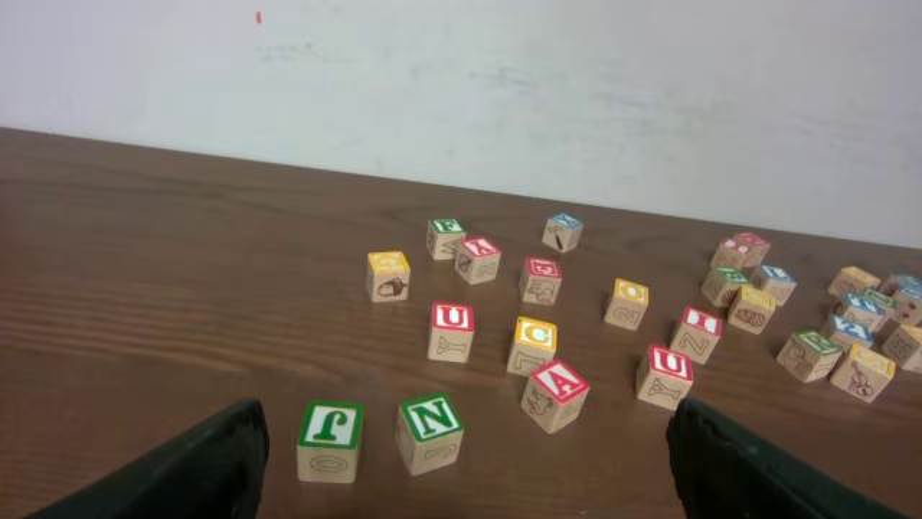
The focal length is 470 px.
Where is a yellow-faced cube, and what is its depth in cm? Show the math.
Position in the image: (389, 267)
Edge pixels: (388, 253), (388, 300)
Size in pixels = 300 - 253 = 47 px
True size ≈ 4.0 cm
Distance from the camera = focal length × true size / size in pixels = 470 × 4.0 / 47 = 40.0 cm
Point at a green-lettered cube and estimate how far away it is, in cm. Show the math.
Position in the image: (332, 430)
Edge pixels: (325, 481), (333, 402)
Size in pixels = √((333 - 325)² + (481 - 402)²) = 79 px
True size ≈ 4.1 cm
Distance from the camera = focal length × true size / size in pixels = 470 × 4.1 / 79 = 24.4 cm
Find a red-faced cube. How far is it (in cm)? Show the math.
Position in the image: (453, 316)
Edge pixels: (448, 361), (455, 305)
Size in pixels = √((455 - 448)² + (361 - 305)²) = 56 px
True size ≈ 4.1 cm
Distance from the camera = focal length × true size / size in pixels = 470 × 4.1 / 56 = 34.4 cm
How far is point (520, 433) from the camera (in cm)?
30.1
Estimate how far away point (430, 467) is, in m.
0.266
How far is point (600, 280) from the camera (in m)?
0.476
